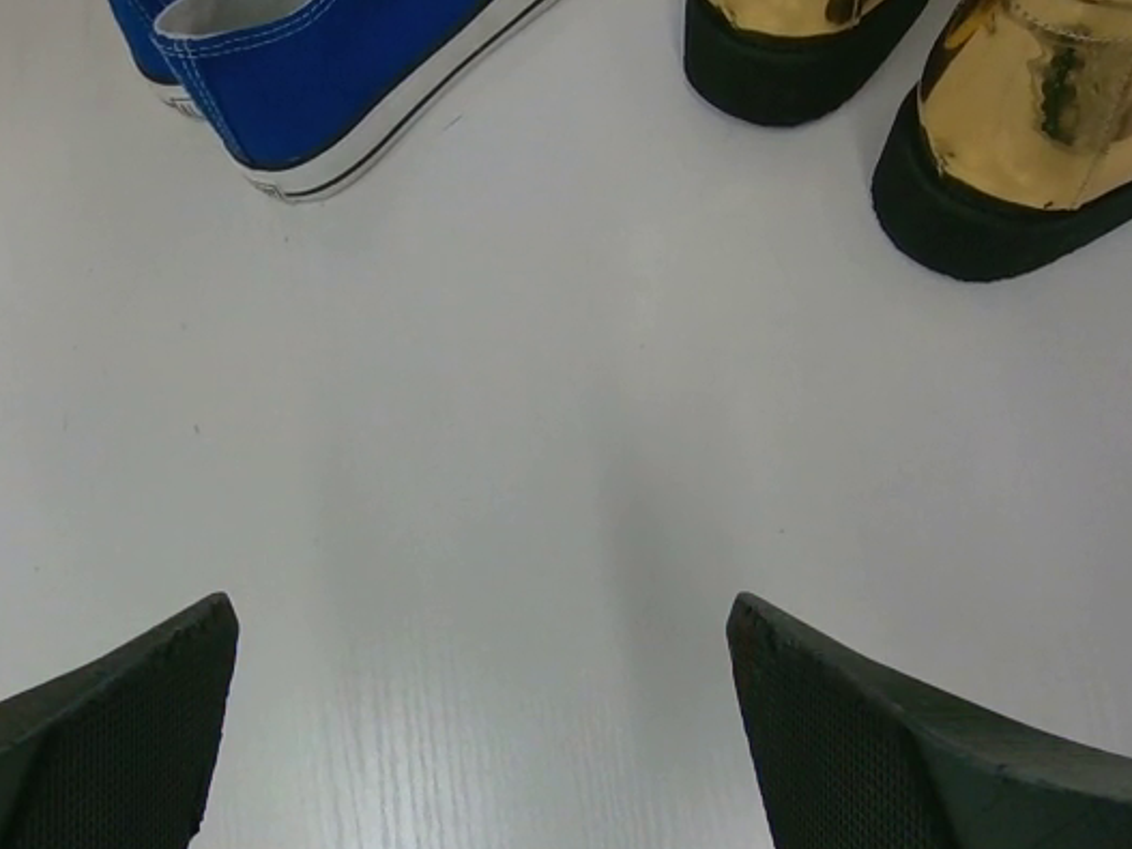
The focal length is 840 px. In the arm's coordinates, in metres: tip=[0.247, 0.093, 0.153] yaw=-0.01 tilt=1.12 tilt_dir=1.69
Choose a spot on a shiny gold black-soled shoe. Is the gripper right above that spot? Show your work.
Shiny gold black-soled shoe: at (780, 52)
Going straight down, the gripper lands at: (586, 657)
Gap right in the image ~ 0.077 m
Gap up in the image ~ 0.195 m
Image right, in the arm's axes = (cos(yaw), sin(yaw)) = (cos(-0.01), sin(-0.01)) = (1.000, -0.010)
Image up, in the arm's axes = (-sin(yaw), cos(yaw)) = (0.010, 1.000)
Move = gap right * image right + gap up * image up = 0.077 * (1.000, -0.010) + 0.195 * (0.010, 1.000) = (0.079, 0.194) m
New position = tip + move = (0.247, 0.093) + (0.079, 0.194) = (0.326, 0.287) m
Distance to move = sqrt(0.079**2 + 0.194**2) = 0.209 m
Lined up (within 0.02 m)? 0.209 >= 0.02, so no
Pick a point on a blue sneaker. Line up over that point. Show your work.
Blue sneaker: at (308, 74)
Going straight down, the gripper lands at: (586, 657)
Gap right in the image ~ -0.089 m
Gap up in the image ~ 0.210 m
Image right, in the arm's axes = (cos(yaw), sin(yaw)) = (cos(-0.01), sin(-0.01)) = (1.000, -0.010)
Image up, in the arm's axes = (-sin(yaw), cos(yaw)) = (0.010, 1.000)
Move = gap right * image right + gap up * image up = -0.089 * (1.000, -0.010) + 0.210 * (0.010, 1.000) = (-0.087, 0.211) m
New position = tip + move = (0.247, 0.093) + (-0.087, 0.211) = (0.160, 0.304) m
Distance to move = sqrt((-0.087)**2 + 0.211**2) = 0.228 m
Lined up before the move (within 0.02 m)? 0.228 >= 0.02, so no
